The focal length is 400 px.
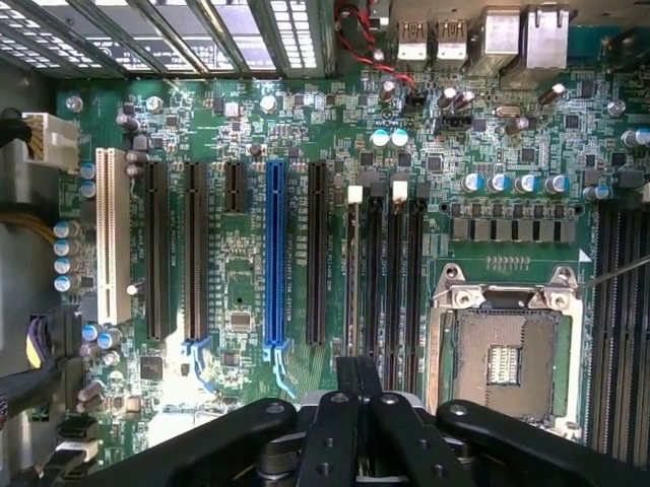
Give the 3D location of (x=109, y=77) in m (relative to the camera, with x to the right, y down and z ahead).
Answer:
(-0.110, -0.087, 0.201)

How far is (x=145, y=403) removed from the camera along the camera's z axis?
0.212m

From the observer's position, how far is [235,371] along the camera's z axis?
0.209m

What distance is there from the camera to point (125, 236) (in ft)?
0.657

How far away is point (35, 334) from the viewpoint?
0.179 m

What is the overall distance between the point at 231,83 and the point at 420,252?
0.418ft

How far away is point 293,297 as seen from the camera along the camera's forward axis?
205 mm

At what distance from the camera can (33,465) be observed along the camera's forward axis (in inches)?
8.19

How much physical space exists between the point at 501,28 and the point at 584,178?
3.30 inches

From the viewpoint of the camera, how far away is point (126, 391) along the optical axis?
0.695 feet

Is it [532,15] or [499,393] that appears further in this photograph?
[499,393]

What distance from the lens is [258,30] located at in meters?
0.155

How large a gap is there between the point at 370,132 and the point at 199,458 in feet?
0.529

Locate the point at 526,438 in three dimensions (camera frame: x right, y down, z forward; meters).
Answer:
(0.046, 0.043, 0.089)

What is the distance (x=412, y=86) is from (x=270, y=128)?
0.236 feet

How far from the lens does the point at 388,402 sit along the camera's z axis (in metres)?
0.110

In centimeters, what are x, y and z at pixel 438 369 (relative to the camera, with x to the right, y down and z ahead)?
(5.8, 6.2, 20.2)

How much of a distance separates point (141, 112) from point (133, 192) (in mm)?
41

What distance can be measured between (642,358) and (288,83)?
22.5 cm
